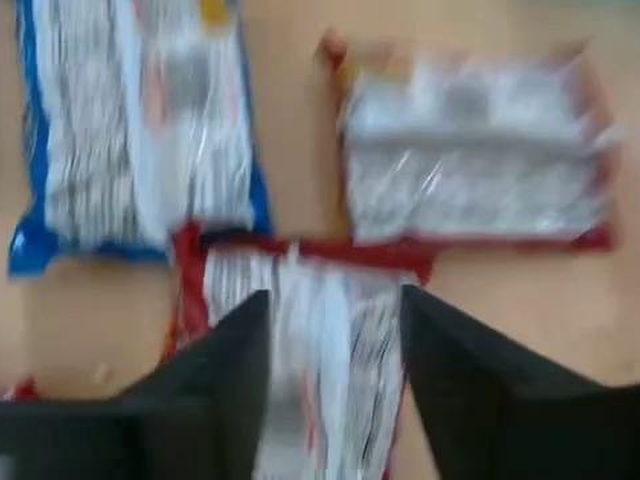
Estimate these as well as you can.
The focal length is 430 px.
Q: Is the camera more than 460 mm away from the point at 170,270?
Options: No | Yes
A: No
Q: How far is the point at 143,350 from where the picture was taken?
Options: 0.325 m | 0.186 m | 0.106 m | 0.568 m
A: 0.186 m
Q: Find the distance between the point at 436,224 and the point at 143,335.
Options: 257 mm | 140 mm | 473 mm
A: 140 mm
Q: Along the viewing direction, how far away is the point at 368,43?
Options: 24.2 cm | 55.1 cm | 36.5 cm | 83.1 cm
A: 24.2 cm
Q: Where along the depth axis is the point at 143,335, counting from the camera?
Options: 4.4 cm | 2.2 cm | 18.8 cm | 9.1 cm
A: 18.8 cm
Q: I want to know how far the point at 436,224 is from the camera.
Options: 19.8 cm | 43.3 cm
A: 19.8 cm
